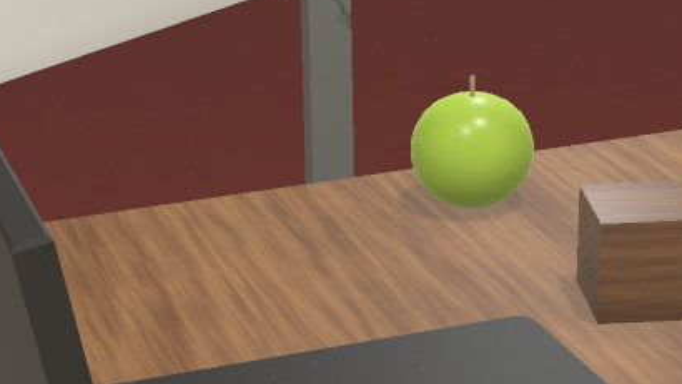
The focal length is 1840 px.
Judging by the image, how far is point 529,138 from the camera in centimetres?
91.1

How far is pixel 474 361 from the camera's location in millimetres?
738

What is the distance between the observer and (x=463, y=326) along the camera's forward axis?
0.77 metres

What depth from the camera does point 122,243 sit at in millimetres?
890

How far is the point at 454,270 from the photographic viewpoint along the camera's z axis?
2.799 feet
